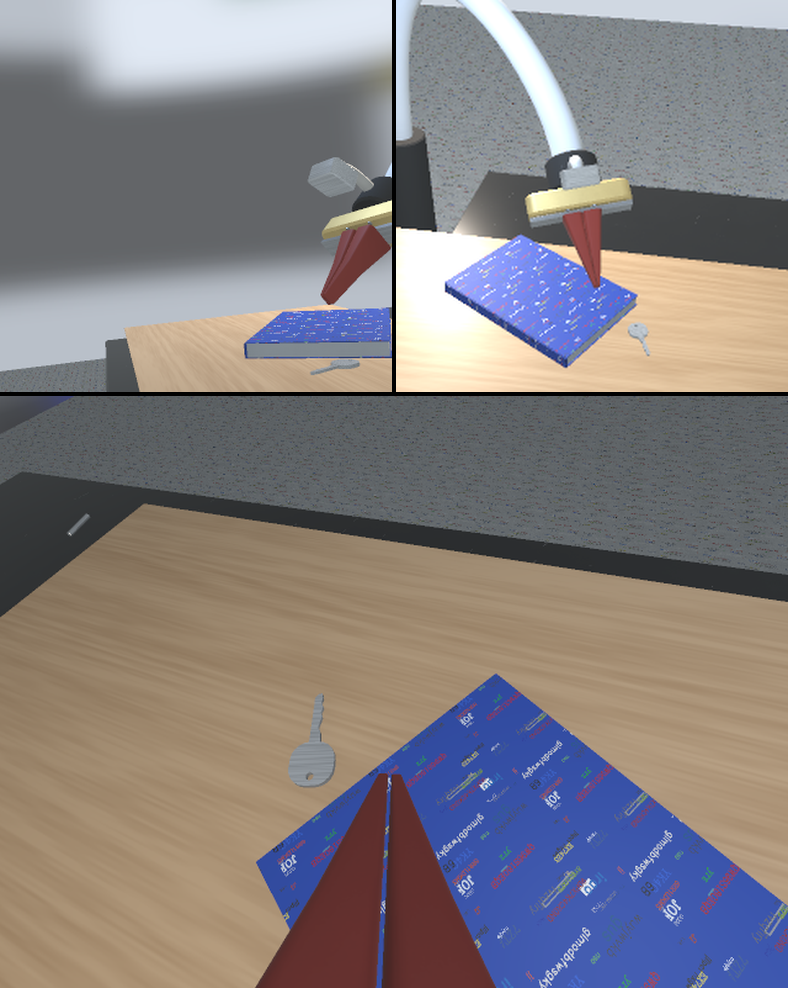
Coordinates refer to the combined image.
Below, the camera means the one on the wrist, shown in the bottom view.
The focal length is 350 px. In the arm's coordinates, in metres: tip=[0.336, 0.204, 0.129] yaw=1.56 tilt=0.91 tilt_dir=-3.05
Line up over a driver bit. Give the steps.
Driver bit: at (78, 524)
Going straight down, the gripper lands at: (398, 815)
Offset right in the picture ~ -0.328 m
Offset up in the picture ~ 0.271 m
Picture right, in the arm's axes = (cos(yaw), sin(yaw)) = (cos(1.56), sin(1.56)) = (0.011, 1.000)
Picture up, in the arm's axes = (-sin(yaw), cos(yaw)) = (-1.000, 0.011)
Move = offset right * picture right + offset up * picture up = -0.328 * (0.011, 1.000) + 0.271 * (-1.000, 0.011) = (-0.275, -0.325) m
New position = tip + move = (0.336, 0.204) + (-0.275, -0.325) = (0.061, -0.121) m
Distance to move = sqrt((-0.275)**2 + (-0.325)**2) = 0.426 m
Lined up already (within 0.02 m)? 0.426 >= 0.02, so no
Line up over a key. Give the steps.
Key: at (313, 755)
Going straight down, the gripper lands at: (398, 815)
Offset right in the picture ~ -0.047 m
Offset up in the picture ~ 0.032 m
Picture right, in the arm's axes = (cos(yaw), sin(yaw)) = (cos(1.56), sin(1.56)) = (0.011, 1.000)
Picture up, in the arm's axes = (-sin(yaw), cos(yaw)) = (-1.000, 0.011)
Move = offset right * picture right + offset up * picture up = -0.047 * (0.011, 1.000) + 0.032 * (-1.000, 0.011) = (-0.033, -0.047) m
New position = tip + move = (0.336, 0.204) + (-0.033, -0.047) = (0.303, 0.157) m
Distance to move = sqrt((-0.033)**2 + (-0.047)**2) = 0.057 m
Lined up already (within 0.02 m)? 0.057 >= 0.02, so no
